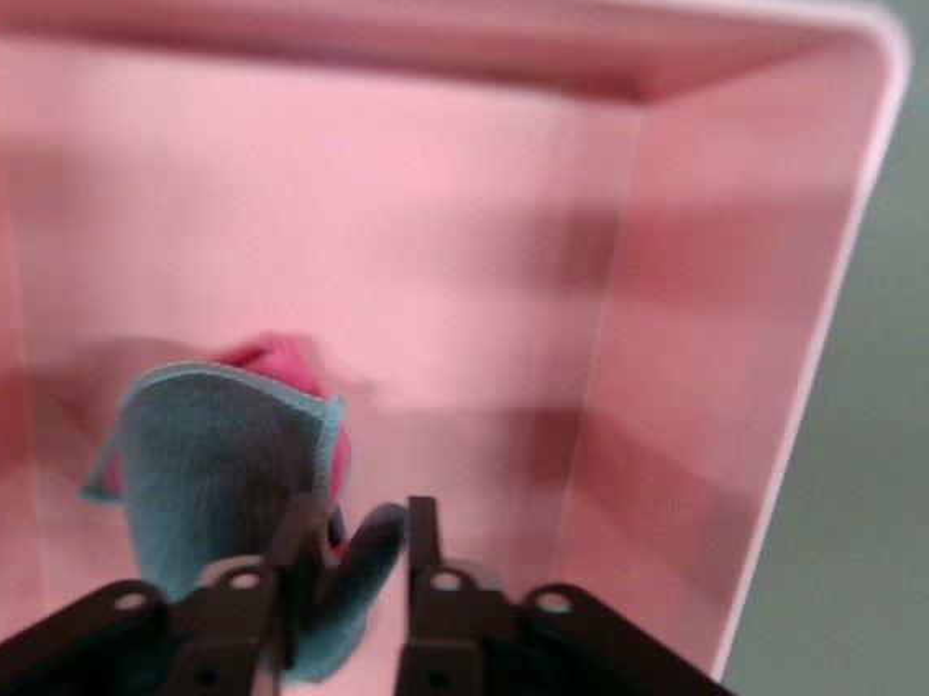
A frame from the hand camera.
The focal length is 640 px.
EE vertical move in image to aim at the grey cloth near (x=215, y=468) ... up
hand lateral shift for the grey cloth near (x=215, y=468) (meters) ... left: 0.043
